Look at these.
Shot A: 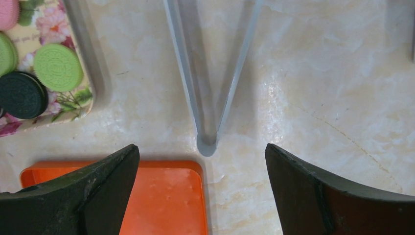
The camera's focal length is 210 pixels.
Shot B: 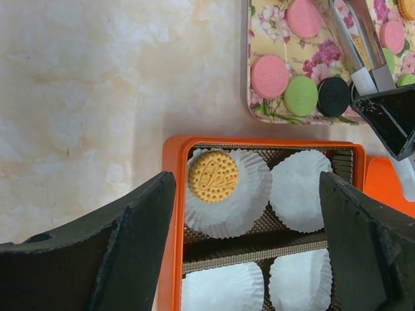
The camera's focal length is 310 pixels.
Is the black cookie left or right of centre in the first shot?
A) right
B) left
B
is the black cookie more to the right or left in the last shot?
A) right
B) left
A
